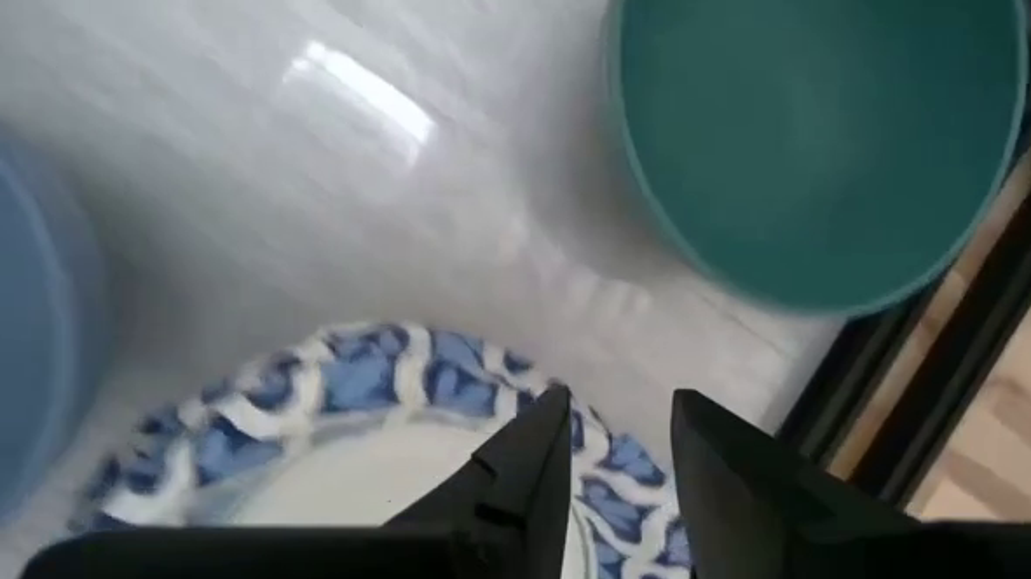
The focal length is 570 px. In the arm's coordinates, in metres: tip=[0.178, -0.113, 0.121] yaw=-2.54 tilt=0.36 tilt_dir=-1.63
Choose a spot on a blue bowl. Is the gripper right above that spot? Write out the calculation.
Blue bowl: at (53, 267)
Where the gripper would land: (521, 343)
Error right in the image: about -0.113 m
Error up in the image: about 0.028 m
Image right, in the arm's axes = (cos(yaw), sin(yaw)) = (cos(-2.54), sin(-2.54)) = (-0.824, -0.566)
Image up, in the arm's axes = (-sin(yaw), cos(yaw)) = (0.566, -0.824)
Move = error right * image right + error up * image up = -0.113 * (-0.824, -0.566) + 0.028 * (0.566, -0.824) = (0.109, 0.041) m
Goal = tip + move = (0.178, -0.113) + (0.109, 0.041) = (0.287, -0.072) m
Length of the move = sqrt(0.109^2 + 0.041^2) = 0.116 m
Lined up (within 0.02 m)? 0.116 >= 0.02, so no
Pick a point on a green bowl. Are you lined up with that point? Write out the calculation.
Green bowl: at (815, 114)
Where the gripper would land: (521, 343)
Error right in the image: about 0.117 m
Error up in the image: about 0.091 m
Image right, in the arm's axes = (cos(yaw), sin(yaw)) = (cos(-2.54), sin(-2.54)) = (-0.824, -0.566)
Image up, in the arm's axes = (-sin(yaw), cos(yaw)) = (0.566, -0.824)
Move = error right * image right + error up * image up = 0.117 * (-0.824, -0.566) + 0.091 * (0.566, -0.824) = (-0.045, -0.141) m
Goal = tip + move = (0.178, -0.113) + (-0.045, -0.141) = (0.133, -0.254) m
Length of the move = sqrt((-0.045)^2 + (-0.141)^2) = 0.148 m
Lined up (within 0.02 m)? 0.148 >= 0.02, so no
